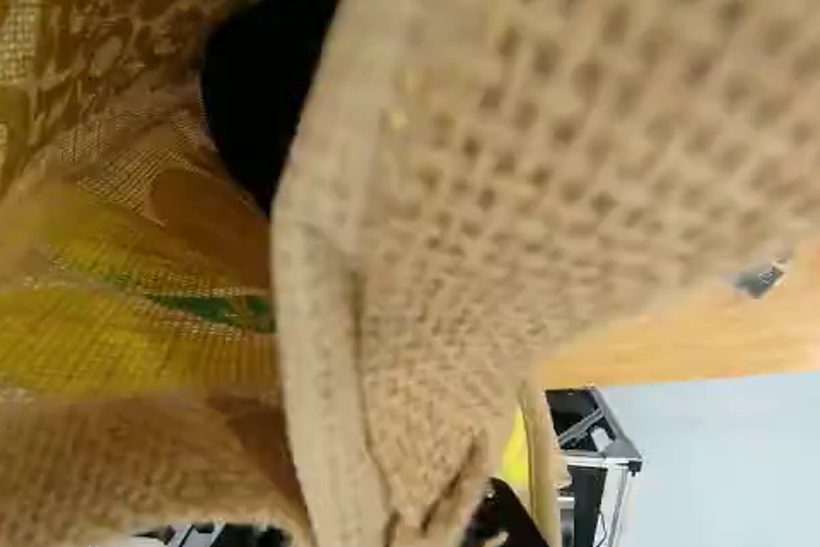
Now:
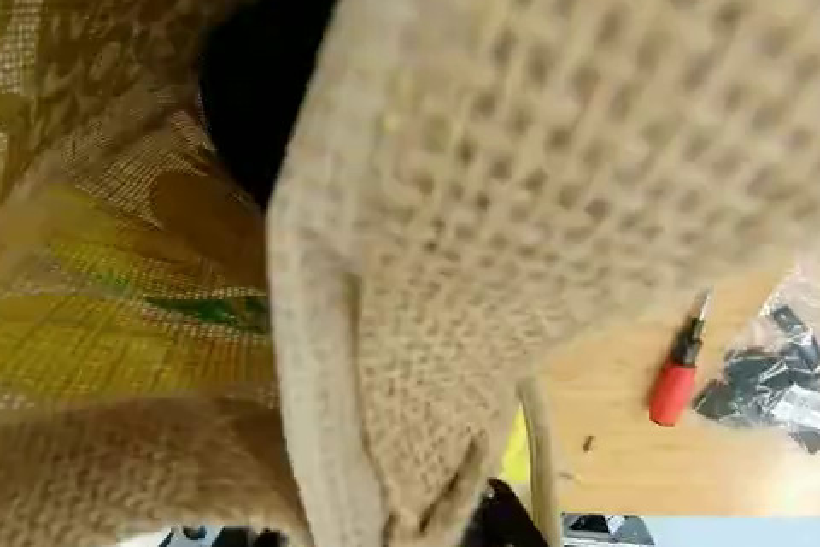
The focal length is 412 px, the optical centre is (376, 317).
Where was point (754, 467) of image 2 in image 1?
[705, 314]
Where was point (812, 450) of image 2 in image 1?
[754, 287]
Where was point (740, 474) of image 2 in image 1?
[693, 322]
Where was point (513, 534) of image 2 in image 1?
on the gripper
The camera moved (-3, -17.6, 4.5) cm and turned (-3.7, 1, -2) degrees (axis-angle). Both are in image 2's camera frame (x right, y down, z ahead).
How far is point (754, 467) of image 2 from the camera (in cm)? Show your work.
Match in image 1: (705, 314)
Lens distortion: small
Corrected for the turn = (705, 314) rotated by (3.7, -1, 2) degrees = (694, 299)
Parallax in y = 299 - 467 = -168 px
Pixels from centre = 299 - 317 = -18 px
Depth = (focal length * move down - pixels from centre * move ahead) / parallax = (412 * (-17.6) - (-18) * 4.5) / (-168) = (-7251.2 - (-81)) / (-168) = -7170.2 / (-168) = 42.7 cm
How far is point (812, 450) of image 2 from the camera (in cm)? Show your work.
Match in image 1: (754, 287)
Lens distortion: too large to triangulate
Depth by eye ≈ 39.5 cm
